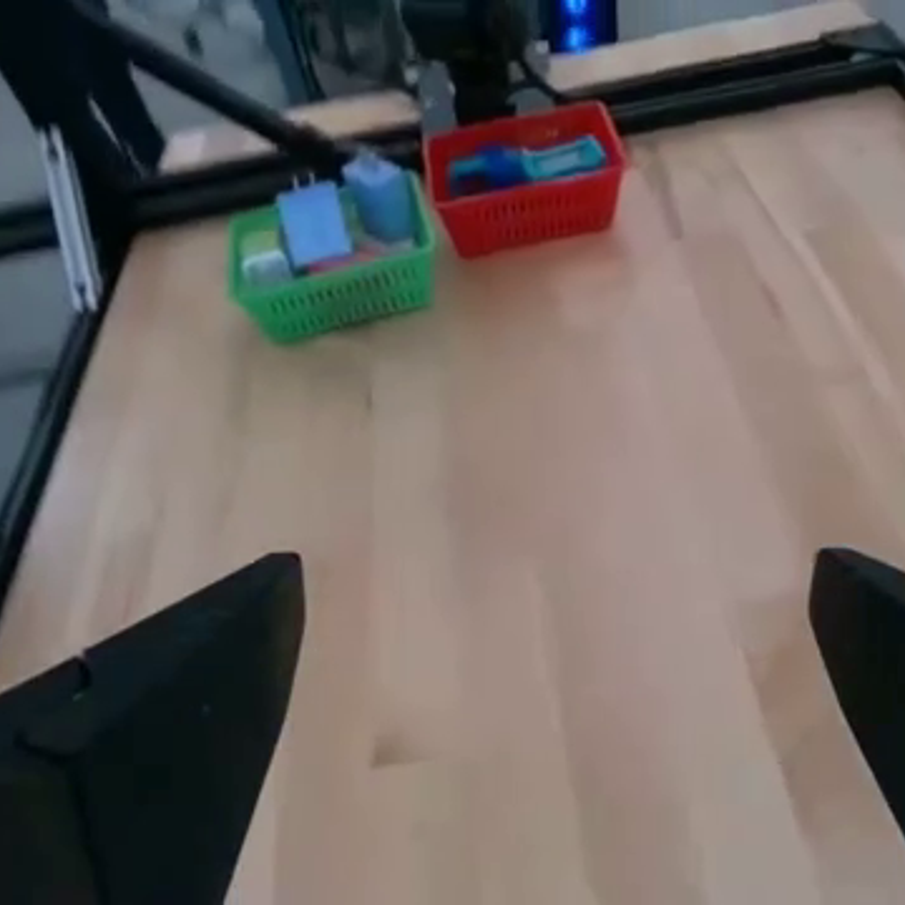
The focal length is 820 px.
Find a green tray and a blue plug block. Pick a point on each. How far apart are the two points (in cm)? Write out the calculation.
Green tray: at (320, 302), depth: about 59.8 cm
Blue plug block: at (312, 227), depth: about 59.7 cm
Offset in the image plane: about 5.5 cm
Depth offset = 59.8 - 59.7 = 0.1 cm
Straight-line distance = sqrt(offset in the image plane^2 + depth offset^2) = sqrt(5.5^2 + 0.1^2) = 5.5 cm
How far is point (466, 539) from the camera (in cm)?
47.7
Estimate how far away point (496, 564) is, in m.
0.462
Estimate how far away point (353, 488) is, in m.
0.516
